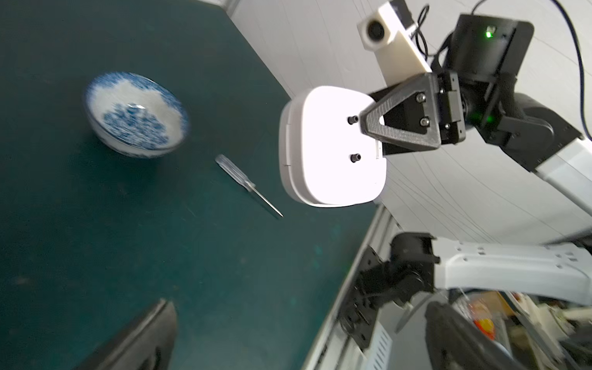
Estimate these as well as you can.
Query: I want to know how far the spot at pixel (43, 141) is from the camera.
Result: 0.281 m
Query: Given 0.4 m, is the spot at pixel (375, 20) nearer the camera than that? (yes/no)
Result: yes
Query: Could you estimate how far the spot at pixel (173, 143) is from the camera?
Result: 0.339 m
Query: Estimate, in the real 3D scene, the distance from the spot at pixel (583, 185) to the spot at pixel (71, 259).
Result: 0.526 m
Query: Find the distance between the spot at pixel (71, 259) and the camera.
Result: 0.250 m
